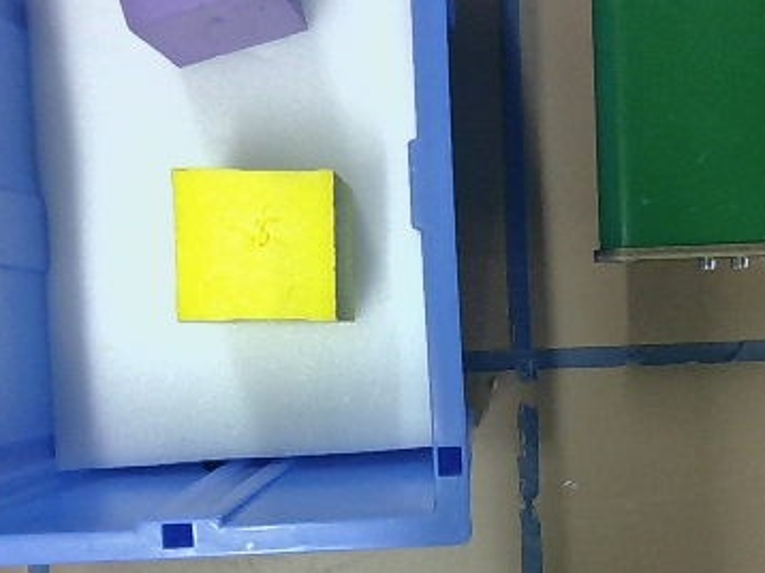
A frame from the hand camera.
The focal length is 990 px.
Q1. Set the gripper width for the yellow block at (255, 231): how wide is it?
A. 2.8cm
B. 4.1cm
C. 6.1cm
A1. C

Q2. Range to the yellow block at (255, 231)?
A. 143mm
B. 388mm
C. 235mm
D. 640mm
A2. B

